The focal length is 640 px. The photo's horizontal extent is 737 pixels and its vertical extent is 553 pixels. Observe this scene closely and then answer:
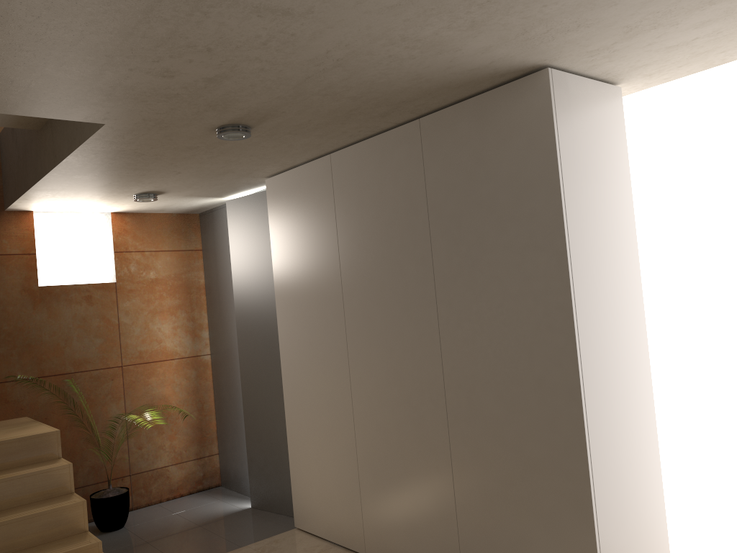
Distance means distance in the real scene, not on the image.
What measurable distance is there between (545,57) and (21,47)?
1967 millimetres

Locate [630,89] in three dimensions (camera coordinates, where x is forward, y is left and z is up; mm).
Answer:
(3224, -1325, 943)

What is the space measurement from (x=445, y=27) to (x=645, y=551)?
243 cm

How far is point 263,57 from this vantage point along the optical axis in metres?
2.38

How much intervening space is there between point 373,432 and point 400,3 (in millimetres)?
2483

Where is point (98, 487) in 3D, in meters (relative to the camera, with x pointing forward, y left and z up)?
(5.21, 2.20, -1.72)

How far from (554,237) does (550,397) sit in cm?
70

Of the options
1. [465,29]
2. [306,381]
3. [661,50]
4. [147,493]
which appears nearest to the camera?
[465,29]

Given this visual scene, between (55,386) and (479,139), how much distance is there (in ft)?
11.7

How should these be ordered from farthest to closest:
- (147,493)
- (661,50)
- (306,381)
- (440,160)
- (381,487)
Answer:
(147,493)
(306,381)
(381,487)
(440,160)
(661,50)

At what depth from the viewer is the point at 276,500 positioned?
4.96m

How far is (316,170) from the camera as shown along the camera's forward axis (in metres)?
4.09

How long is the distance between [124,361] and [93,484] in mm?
1008

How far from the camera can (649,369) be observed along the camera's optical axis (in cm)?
306

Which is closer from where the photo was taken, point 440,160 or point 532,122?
point 532,122

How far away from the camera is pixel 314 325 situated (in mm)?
4188

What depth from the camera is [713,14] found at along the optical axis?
236cm

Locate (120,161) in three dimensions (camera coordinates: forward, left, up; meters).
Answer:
(3.75, 1.46, 0.67)

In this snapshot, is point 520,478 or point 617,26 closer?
point 617,26

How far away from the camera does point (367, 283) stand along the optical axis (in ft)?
12.3

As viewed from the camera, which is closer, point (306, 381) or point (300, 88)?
point (300, 88)

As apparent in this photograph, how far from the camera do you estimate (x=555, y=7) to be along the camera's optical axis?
85.8 inches

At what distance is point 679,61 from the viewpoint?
112 inches
